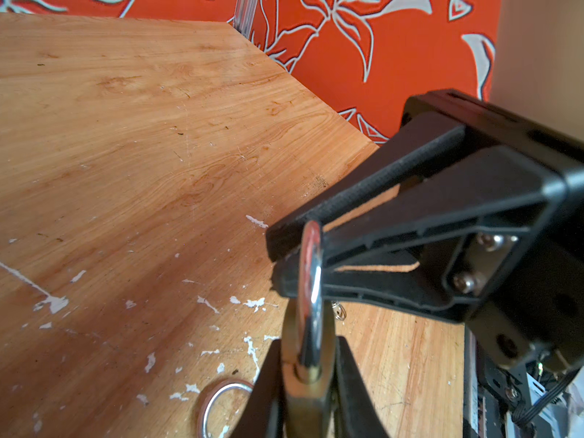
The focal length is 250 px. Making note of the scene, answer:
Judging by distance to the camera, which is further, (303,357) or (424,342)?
(424,342)

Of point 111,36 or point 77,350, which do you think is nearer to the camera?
point 77,350

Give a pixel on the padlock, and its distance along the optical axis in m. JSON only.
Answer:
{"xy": [306, 402], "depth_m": 0.061}

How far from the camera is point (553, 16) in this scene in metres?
0.061

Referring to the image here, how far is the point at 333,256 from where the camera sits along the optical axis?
8.0cm

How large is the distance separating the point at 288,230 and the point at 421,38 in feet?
1.915

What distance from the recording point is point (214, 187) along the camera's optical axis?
299mm

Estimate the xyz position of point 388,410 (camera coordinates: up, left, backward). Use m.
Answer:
(-0.166, -0.091, -0.230)

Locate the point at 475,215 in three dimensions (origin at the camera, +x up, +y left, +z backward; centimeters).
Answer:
(0.1, -5.1, -6.5)

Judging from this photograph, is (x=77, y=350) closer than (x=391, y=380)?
Yes

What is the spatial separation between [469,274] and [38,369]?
0.806 feet

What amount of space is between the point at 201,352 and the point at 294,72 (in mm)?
656

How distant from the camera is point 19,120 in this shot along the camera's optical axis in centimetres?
25.3

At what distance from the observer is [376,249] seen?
3.02 inches

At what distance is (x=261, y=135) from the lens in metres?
0.393

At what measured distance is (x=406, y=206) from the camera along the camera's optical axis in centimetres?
7.2

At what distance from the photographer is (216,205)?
28.6 centimetres

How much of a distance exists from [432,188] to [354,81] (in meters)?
0.604
